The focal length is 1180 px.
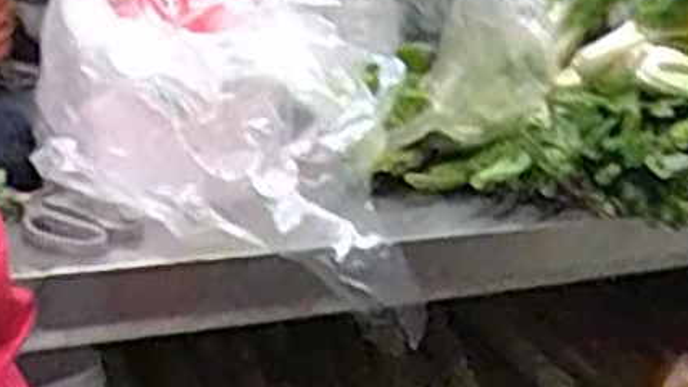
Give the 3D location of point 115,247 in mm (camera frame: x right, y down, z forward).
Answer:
(-207, 49, 1081)

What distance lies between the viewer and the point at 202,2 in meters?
1.227

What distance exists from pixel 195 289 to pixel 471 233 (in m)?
0.280

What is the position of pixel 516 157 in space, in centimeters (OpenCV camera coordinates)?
(17.6, -3.7, 119.6)

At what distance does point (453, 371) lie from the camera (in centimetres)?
135.1

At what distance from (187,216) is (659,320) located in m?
0.682

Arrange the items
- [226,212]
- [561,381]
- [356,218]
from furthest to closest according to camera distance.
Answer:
[561,381] > [356,218] > [226,212]

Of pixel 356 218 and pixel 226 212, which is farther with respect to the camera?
pixel 356 218

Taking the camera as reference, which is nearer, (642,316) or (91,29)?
(91,29)

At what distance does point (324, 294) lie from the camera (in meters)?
1.090

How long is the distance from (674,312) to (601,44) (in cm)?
37.2

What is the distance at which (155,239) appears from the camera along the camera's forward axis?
1.052 m

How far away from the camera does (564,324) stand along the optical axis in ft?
4.733

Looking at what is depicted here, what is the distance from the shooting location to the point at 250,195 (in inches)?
39.92

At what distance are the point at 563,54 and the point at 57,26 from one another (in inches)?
21.49

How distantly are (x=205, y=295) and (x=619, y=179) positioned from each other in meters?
0.431

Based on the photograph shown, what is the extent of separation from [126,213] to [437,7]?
0.468 m

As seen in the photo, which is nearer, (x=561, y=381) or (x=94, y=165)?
(x=94, y=165)

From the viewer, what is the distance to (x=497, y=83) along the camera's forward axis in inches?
48.37

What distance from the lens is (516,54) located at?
1228 millimetres

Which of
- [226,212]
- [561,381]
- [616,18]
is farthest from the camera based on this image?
[561,381]

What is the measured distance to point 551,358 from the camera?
1442 millimetres

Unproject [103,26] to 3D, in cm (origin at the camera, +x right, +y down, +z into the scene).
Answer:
(-21.2, -14.7, 106.4)
